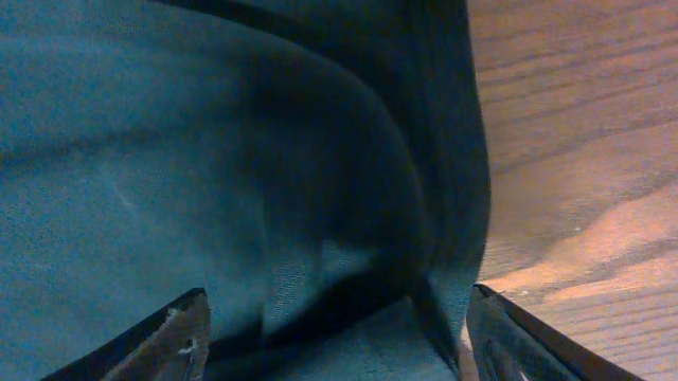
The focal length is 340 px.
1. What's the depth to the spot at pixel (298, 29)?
I'd say 11.8 centimeters.
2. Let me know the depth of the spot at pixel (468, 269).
That's 12.7 centimeters.
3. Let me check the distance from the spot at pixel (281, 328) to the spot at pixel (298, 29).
That's roughly 10.8 centimeters.
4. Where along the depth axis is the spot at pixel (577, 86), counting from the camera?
The spot at pixel (577, 86) sits about 12.0 centimeters away.
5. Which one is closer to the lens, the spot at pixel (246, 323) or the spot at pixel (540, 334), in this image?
The spot at pixel (540, 334) is the nearer one.
